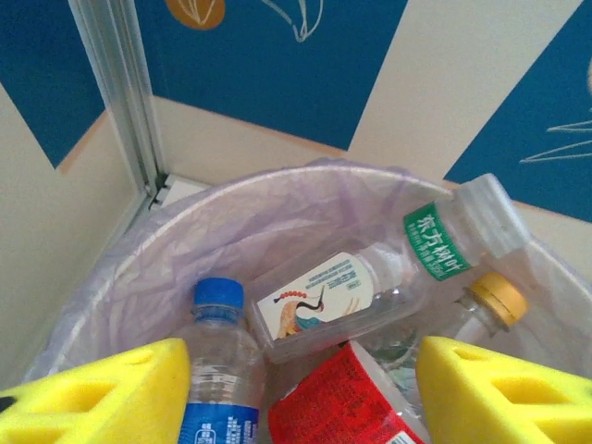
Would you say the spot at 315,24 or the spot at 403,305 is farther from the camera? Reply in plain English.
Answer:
the spot at 315,24
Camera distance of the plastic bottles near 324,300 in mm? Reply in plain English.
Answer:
It's 202 millimetres away.
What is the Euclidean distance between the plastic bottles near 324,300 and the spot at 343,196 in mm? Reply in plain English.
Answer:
Estimated: 60 millimetres.
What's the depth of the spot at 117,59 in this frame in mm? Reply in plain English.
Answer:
Roughly 377 millimetres from the viewpoint.
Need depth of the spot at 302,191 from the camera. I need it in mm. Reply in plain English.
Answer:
That's 201 millimetres.
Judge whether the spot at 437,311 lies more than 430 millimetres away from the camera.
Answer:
No.
